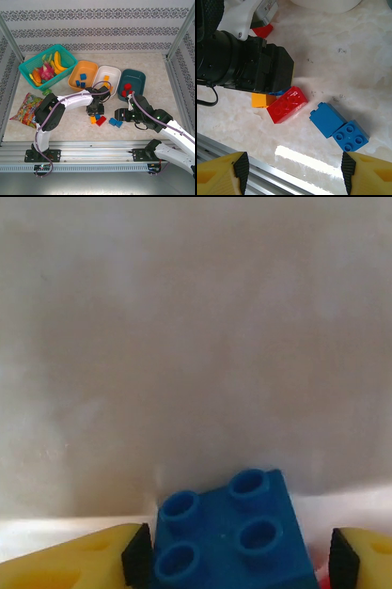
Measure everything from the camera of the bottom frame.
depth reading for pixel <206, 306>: 8 cm
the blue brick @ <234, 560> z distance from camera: 8 cm
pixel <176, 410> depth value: 9 cm
